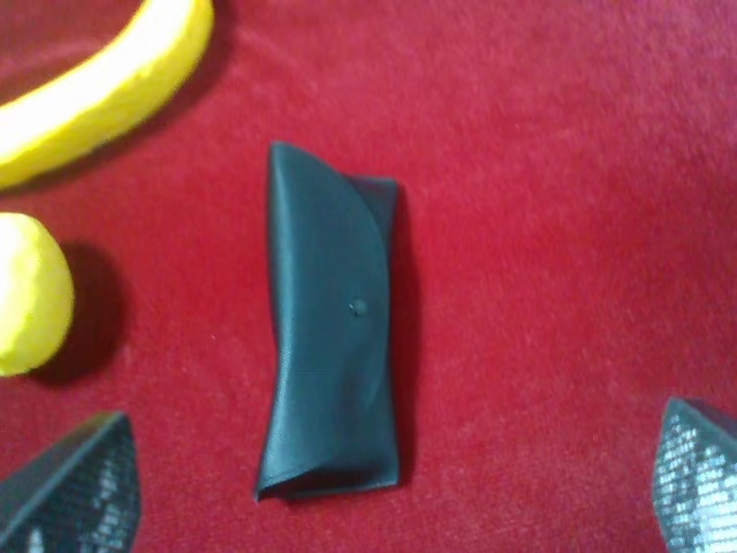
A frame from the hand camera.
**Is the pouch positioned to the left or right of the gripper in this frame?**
left

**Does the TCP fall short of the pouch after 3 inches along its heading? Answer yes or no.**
yes

